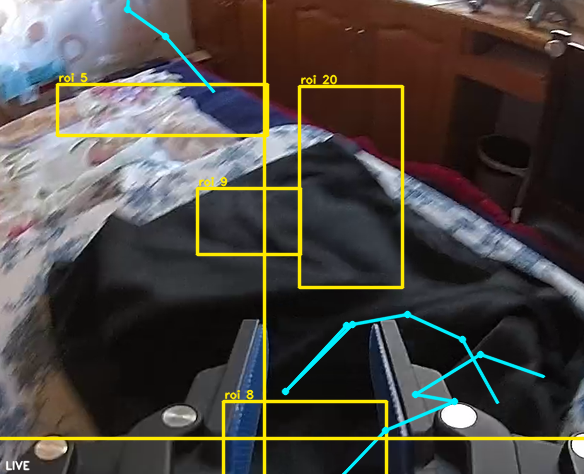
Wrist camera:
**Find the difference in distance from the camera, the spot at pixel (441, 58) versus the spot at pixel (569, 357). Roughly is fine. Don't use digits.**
Thirty-six inches.

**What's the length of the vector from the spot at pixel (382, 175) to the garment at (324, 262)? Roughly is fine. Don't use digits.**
Six inches.

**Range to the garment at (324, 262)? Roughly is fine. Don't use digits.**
Eleven inches.

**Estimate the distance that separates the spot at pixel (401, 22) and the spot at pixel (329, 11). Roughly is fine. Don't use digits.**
Twelve inches.

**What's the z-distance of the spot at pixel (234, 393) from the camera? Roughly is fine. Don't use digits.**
Three inches.

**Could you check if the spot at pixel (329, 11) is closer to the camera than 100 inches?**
Yes.

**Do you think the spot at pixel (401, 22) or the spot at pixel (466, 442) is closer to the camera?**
The spot at pixel (466, 442).

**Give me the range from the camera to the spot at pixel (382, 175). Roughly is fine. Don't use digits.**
Fifteen inches.

